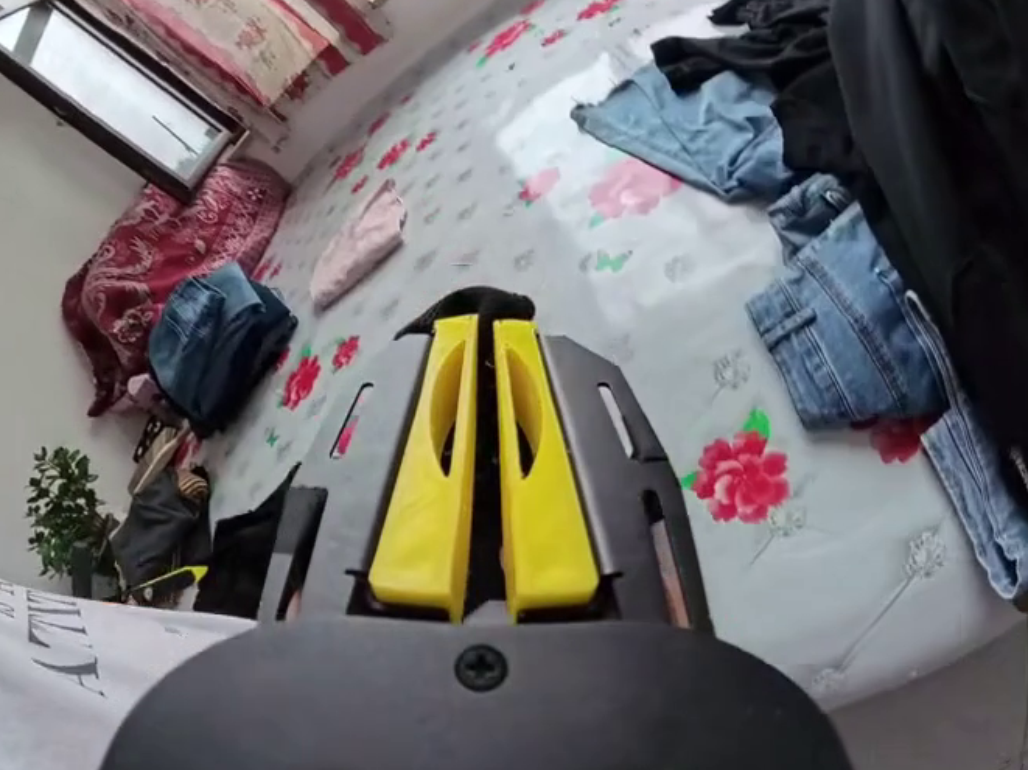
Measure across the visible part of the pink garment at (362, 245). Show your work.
Actual size ≈ 31.7 cm
Edge pixels: (313, 301), (402, 201)
Size in the image = √((402 - 313)² + (301 - 201)²) = 134 px
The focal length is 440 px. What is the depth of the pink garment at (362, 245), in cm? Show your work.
Distance = focal length · actual size / size in the image = 440 · 31.7 / 134 = 104.1 cm
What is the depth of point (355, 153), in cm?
162.2
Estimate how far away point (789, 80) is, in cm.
39.9
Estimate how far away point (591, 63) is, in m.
0.821
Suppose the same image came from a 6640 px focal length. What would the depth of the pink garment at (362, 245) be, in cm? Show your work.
Distance = focal length · actual size / size in the image = 6640 · 31.7 / 134 = 1570.8 cm
